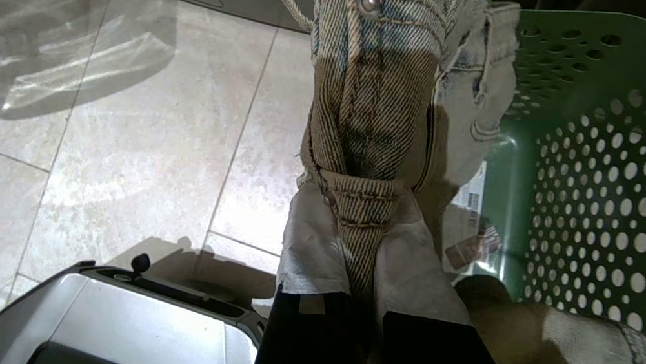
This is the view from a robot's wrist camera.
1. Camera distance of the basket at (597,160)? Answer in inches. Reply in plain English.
From where the picture was taken, the basket at (597,160) is about 19.4in away.
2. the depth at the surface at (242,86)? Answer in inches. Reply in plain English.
Measured from the camera, the surface at (242,86) is 29.3in away.
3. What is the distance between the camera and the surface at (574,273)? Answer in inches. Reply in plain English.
Seen from the camera, the surface at (574,273) lies at a depth of 20.0in.
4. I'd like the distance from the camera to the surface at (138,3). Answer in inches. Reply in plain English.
The surface at (138,3) is at a depth of 30.7in.
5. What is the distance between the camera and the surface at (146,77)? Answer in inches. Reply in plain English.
The distance between the lens and the surface at (146,77) is 30.2in.
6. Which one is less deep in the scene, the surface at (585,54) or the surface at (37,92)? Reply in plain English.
Of the surface at (585,54) and the surface at (37,92), the shallower in depth is the surface at (585,54).
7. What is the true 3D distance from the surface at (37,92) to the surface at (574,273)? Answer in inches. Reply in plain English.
Going straight from the surface at (37,92) to the surface at (574,273) covers 37.3in.
